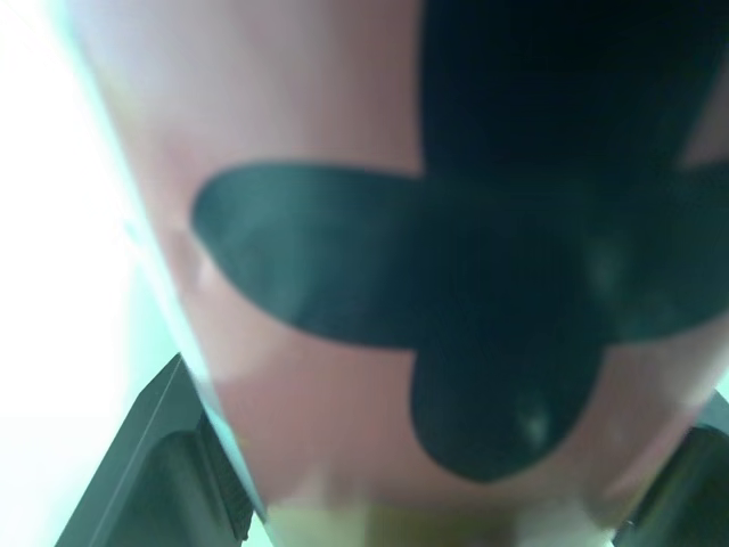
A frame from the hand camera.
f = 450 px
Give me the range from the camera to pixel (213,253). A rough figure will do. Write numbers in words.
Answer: Six centimetres.
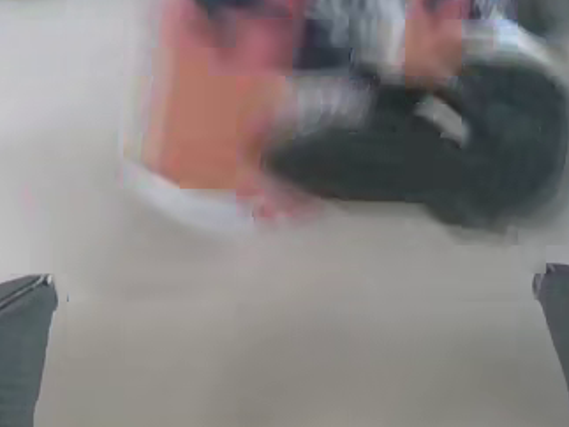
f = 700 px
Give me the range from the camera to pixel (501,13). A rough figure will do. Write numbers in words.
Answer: Twenty-four centimetres.
